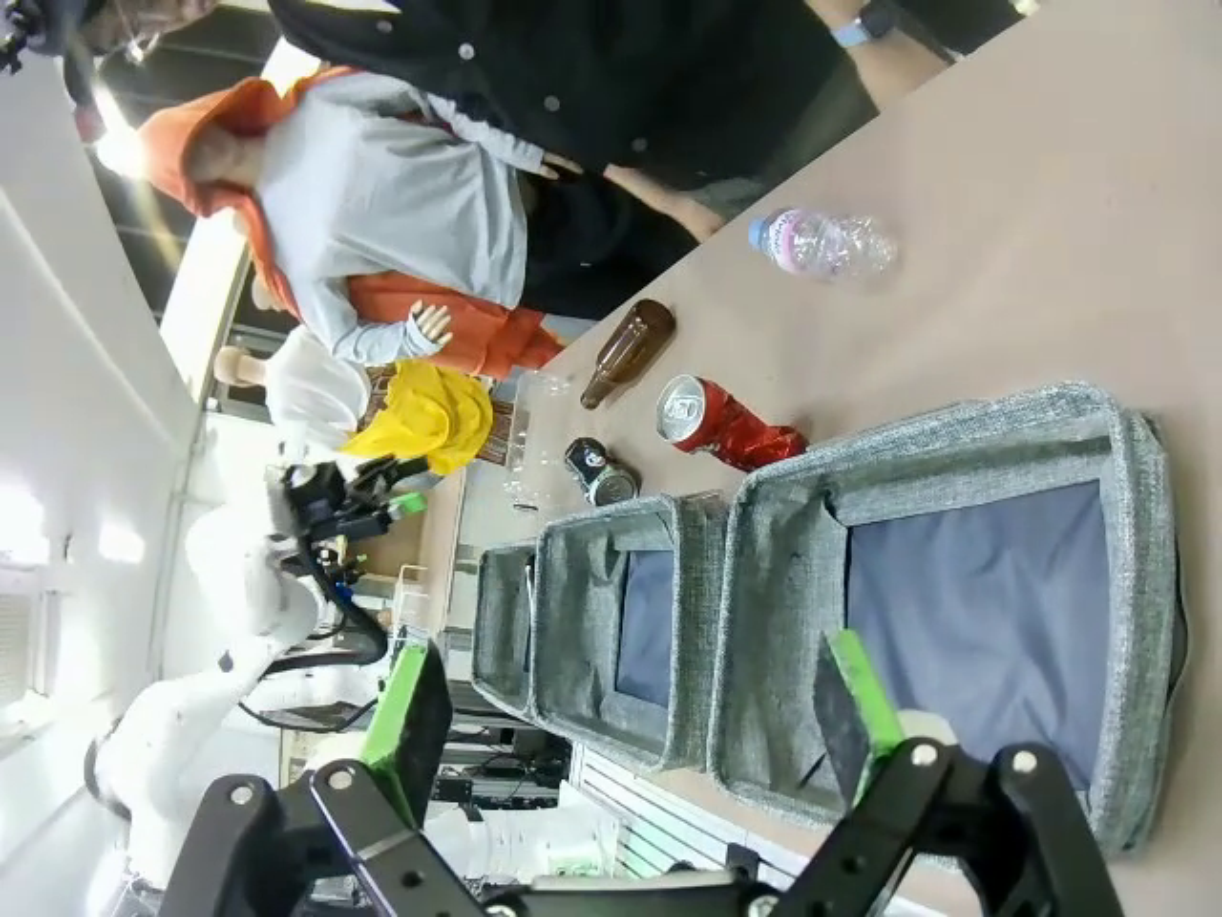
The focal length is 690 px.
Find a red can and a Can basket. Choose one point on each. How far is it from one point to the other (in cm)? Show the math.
Red can: pixel (726, 426), depth: about 49.8 cm
Can basket: pixel (917, 449), depth: about 34.9 cm
Difference across the image: about 8.5 cm
Depth difference = 49.8 - 34.9 = 14.9 cm
Straight-line distance = sqrt(difference across the image^2 + depth difference^2) = sqrt(8.5^2 + 14.9^2) = 17.2 cm
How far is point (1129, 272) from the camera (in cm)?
29.3
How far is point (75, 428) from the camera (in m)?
2.644
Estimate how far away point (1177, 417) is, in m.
0.262
